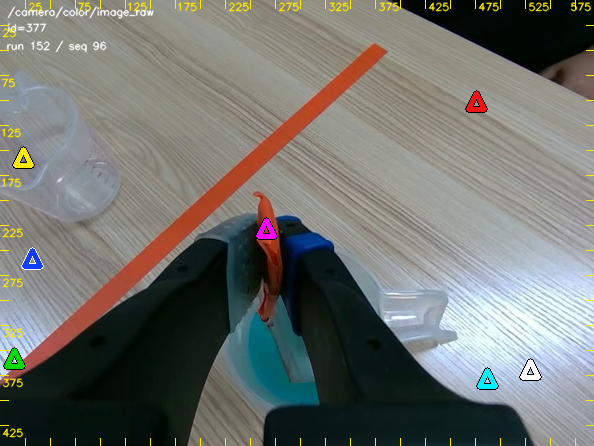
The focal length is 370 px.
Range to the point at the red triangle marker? About 350 millimetres.
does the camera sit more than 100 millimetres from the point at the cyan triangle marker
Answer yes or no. Yes.
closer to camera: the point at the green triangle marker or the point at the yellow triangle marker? The point at the green triangle marker.
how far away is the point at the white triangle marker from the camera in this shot About 256 millimetres.
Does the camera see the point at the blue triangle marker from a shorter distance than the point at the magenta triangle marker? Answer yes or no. No.
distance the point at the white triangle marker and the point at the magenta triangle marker About 246 millimetres.
